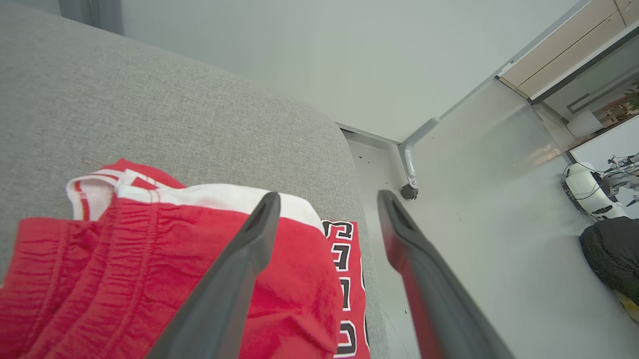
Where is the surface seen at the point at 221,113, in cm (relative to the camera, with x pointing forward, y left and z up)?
(26.3, 10.3, 6.9)

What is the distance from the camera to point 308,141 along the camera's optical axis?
315 mm

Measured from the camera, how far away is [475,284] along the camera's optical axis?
893mm

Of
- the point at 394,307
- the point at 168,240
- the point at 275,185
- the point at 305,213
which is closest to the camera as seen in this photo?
the point at 168,240

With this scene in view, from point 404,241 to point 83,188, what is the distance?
0.593 ft

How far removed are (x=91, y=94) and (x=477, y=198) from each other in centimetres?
143.4

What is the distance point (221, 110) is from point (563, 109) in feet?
12.475

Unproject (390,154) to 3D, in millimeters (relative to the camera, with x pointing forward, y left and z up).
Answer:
(1065, -311, 103)

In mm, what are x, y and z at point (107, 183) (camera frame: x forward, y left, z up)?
(147, 130, -3)

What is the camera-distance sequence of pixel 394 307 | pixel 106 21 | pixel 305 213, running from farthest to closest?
pixel 394 307 > pixel 106 21 > pixel 305 213

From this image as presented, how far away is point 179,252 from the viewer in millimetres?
124

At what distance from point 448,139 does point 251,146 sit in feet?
4.675

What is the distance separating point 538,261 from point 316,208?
4.823 feet

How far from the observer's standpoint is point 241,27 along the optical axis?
19.82 inches

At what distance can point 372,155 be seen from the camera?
100.4 cm

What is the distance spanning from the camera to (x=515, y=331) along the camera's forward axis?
2.823 ft

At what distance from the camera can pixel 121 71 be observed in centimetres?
22.6

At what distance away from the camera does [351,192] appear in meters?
0.313

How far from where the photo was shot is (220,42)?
0.530 m

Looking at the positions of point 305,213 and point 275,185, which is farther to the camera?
point 275,185

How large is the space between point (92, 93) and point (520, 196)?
1.898 m

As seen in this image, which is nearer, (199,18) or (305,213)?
(305,213)

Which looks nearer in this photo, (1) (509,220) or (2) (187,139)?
(2) (187,139)
